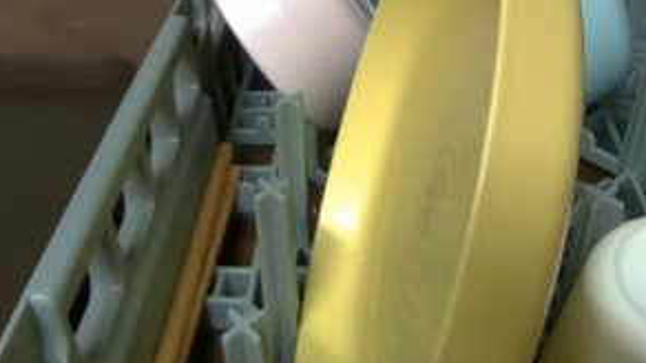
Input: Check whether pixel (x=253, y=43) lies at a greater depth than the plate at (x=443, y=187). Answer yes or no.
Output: yes
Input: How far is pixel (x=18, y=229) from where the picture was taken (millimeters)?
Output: I'd estimate 357 millimeters.
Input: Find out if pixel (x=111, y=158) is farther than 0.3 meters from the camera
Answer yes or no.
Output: no
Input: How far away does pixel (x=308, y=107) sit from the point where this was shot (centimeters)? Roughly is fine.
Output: Approximately 32 centimeters.
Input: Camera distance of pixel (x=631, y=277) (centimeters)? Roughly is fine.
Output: It's 18 centimeters away.
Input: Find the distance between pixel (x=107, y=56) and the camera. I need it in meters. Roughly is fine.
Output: 0.46 meters, roughly.
